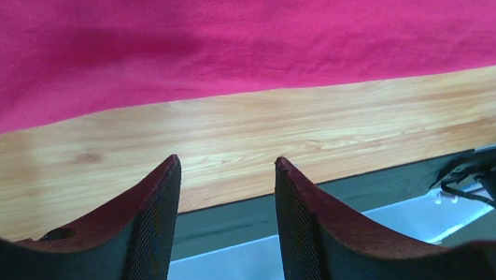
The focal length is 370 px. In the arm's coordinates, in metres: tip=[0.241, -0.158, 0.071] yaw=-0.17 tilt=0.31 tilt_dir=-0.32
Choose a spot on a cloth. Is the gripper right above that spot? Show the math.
Cloth: pixel (77, 1)
Spot straight below the gripper: (195, 74)
Offset right in the picture: about -0.041 m
Offset up in the picture: about 0.047 m
Picture right, in the arm's axes = (cos(yaw), sin(yaw)) = (cos(-0.17), sin(-0.17)) = (0.986, -0.169)
Picture up, in the arm's axes = (-sin(yaw), cos(yaw)) = (0.169, 0.986)
Move = offset right * picture right + offset up * picture up = -0.041 * (0.986, -0.169) + 0.047 * (0.169, 0.986) = (-0.032, 0.053) m
Goal = tip + move = (0.241, -0.158) + (-0.032, 0.053) = (0.209, -0.105) m
Length of the move = sqrt((-0.032)^2 + 0.053^2) = 0.062 m
Lined up (within 0.02 m)? 0.062 >= 0.02, so no
